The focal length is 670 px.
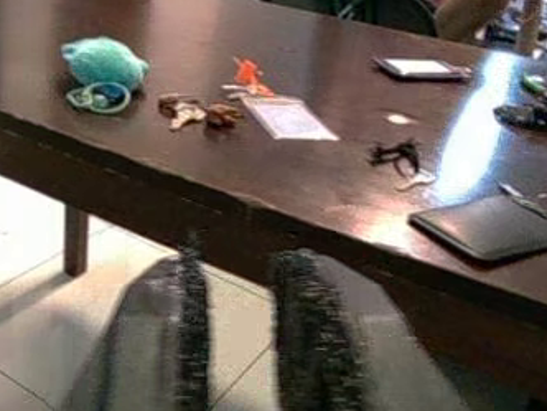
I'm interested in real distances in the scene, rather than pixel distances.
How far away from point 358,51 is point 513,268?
0.516 m

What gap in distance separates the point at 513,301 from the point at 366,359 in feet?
1.202

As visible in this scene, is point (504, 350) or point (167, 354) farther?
point (504, 350)

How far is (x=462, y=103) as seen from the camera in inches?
29.62

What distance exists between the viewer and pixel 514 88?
84.0 cm

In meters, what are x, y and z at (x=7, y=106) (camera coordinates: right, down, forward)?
(-0.230, -0.086, 0.553)

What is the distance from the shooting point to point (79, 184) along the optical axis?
21.20 inches

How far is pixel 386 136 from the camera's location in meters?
0.617

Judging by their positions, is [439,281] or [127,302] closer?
[127,302]

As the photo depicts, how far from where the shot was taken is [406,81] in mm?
799

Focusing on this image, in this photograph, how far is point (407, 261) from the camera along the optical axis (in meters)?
0.434

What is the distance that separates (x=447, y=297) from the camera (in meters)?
0.434

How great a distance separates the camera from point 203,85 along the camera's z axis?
67.0cm

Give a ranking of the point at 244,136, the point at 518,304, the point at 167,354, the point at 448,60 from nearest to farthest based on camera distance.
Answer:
the point at 167,354 < the point at 518,304 < the point at 244,136 < the point at 448,60

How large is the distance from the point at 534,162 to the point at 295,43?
1.259 ft

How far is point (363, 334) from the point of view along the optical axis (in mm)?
82

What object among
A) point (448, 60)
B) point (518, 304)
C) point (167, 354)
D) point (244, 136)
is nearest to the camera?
point (167, 354)

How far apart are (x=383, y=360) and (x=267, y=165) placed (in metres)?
0.446

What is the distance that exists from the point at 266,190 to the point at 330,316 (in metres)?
0.399

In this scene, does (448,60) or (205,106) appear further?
(448,60)

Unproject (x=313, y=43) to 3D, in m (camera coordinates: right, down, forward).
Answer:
(0.053, -0.215, 0.903)

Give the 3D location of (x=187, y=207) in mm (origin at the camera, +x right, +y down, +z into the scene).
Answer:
(-64, 2, 495)

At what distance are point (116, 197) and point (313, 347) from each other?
0.461m
